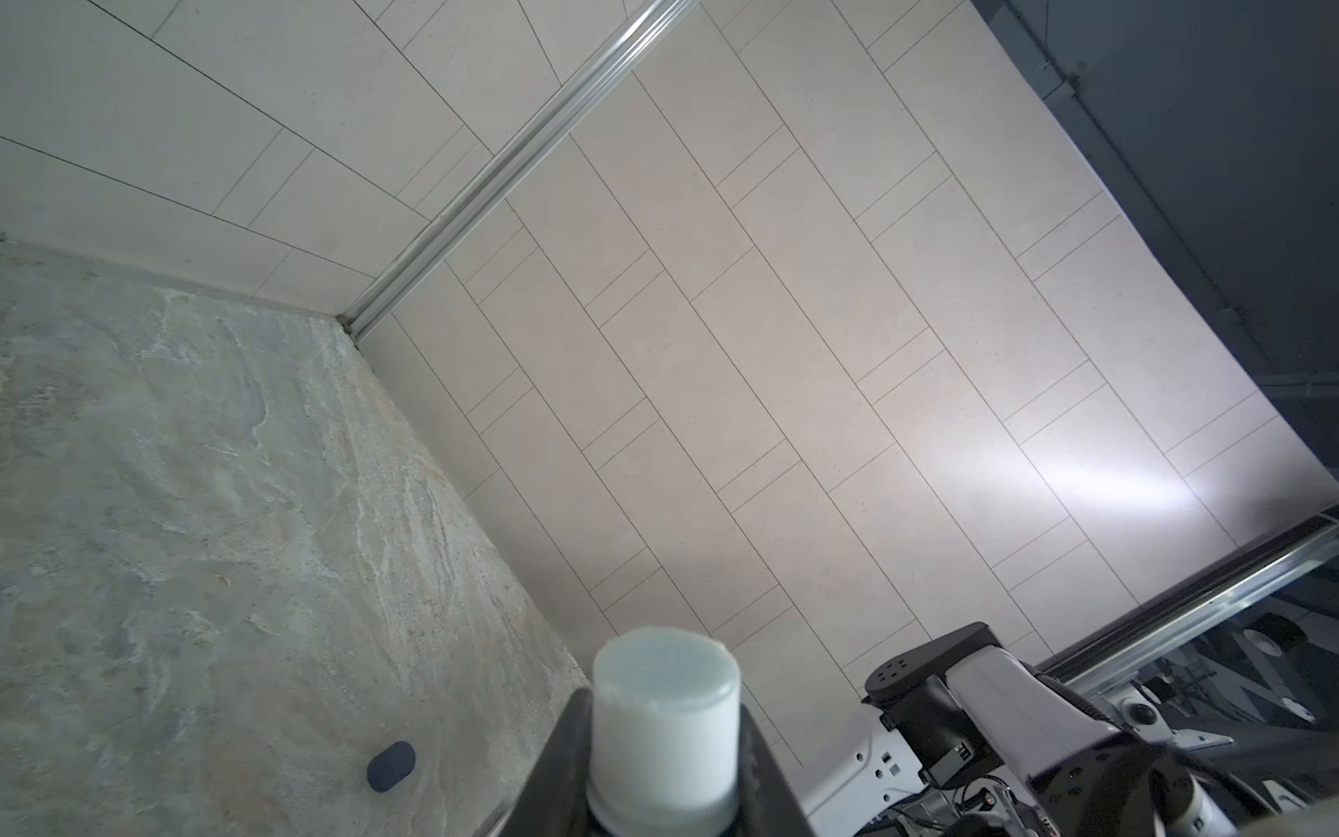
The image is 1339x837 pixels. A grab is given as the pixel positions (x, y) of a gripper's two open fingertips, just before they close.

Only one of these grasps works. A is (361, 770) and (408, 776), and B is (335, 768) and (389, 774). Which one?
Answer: A

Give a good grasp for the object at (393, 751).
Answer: [[372, 741], [399, 799]]

